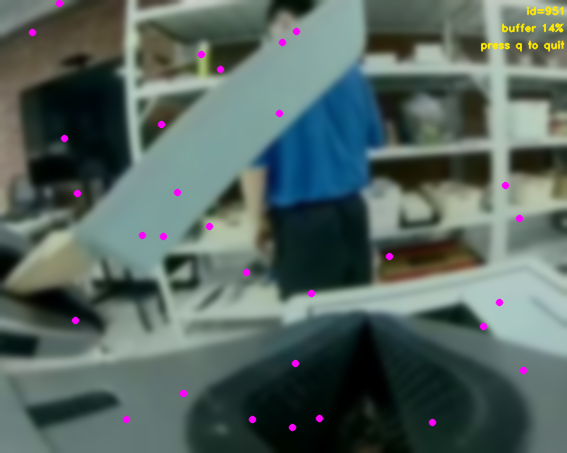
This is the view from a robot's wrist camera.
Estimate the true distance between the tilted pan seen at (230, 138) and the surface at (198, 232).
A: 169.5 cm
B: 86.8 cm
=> A: 169.5 cm
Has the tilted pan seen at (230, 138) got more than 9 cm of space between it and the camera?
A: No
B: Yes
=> B: Yes
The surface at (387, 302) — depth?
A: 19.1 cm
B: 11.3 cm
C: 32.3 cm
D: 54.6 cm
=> D: 54.6 cm
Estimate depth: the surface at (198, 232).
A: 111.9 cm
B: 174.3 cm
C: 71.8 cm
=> B: 174.3 cm
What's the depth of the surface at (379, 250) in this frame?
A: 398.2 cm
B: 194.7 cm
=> B: 194.7 cm
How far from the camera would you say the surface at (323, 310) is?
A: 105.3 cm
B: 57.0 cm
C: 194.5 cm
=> B: 57.0 cm
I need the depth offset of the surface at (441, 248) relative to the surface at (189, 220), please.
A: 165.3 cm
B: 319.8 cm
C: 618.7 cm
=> A: 165.3 cm
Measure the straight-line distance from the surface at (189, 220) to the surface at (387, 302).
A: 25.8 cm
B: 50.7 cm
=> B: 50.7 cm
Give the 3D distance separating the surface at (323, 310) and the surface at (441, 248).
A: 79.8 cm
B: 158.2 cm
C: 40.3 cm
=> B: 158.2 cm
